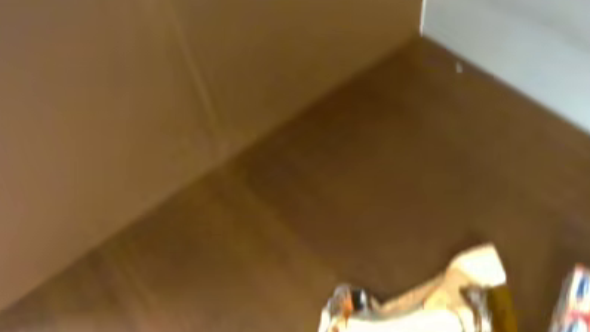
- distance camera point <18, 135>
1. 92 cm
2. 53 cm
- 2. 53 cm
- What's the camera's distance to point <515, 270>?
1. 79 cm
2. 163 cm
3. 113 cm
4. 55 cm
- 4. 55 cm
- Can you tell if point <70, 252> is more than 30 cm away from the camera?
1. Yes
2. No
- 1. Yes
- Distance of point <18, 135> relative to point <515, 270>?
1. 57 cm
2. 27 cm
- 1. 57 cm
